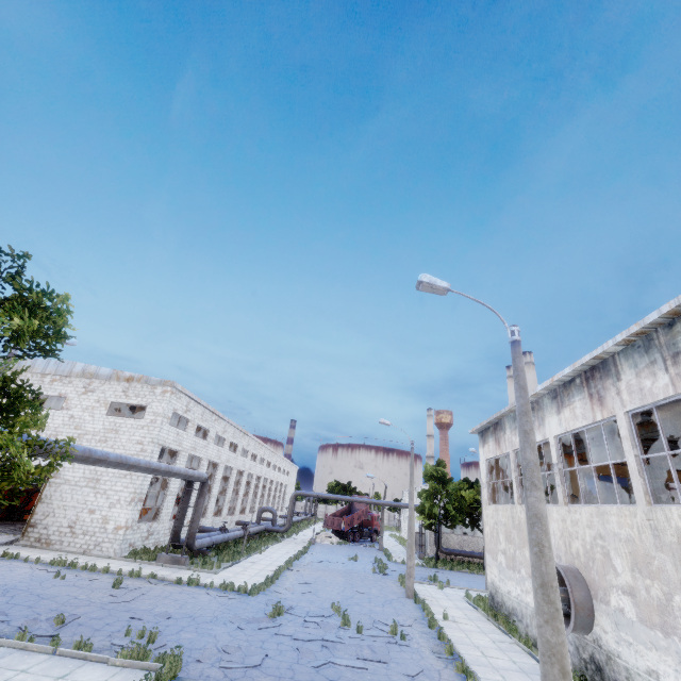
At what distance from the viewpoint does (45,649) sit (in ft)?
30.4

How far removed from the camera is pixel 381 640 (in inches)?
511

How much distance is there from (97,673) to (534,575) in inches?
427

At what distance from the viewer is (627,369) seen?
10508mm

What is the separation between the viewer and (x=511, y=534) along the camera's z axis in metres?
17.2

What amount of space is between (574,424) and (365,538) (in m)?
47.6

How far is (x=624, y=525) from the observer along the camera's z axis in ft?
33.2

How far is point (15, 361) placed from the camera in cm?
830

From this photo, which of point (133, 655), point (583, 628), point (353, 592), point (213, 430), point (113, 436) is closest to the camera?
point (133, 655)

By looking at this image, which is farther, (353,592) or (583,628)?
(353,592)

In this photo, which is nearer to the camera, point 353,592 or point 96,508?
point 353,592

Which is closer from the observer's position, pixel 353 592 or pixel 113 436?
pixel 353 592

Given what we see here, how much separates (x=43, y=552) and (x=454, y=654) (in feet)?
75.6

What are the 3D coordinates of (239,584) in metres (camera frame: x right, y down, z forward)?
(-4.98, 12.09, 16.86)

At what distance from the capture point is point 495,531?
62.8 ft

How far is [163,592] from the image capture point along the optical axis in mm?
15594

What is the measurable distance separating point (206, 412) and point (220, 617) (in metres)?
20.4

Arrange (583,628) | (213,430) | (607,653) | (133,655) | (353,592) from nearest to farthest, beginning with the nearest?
1. (133,655)
2. (607,653)
3. (583,628)
4. (353,592)
5. (213,430)

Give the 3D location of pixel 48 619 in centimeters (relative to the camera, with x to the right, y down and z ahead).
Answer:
(-966, 923, 1126)

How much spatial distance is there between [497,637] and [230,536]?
20852 mm

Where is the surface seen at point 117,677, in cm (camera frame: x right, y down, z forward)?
(-561, 847, 856)

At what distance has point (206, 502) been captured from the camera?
3394 cm

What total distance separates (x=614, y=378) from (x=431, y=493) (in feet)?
96.0
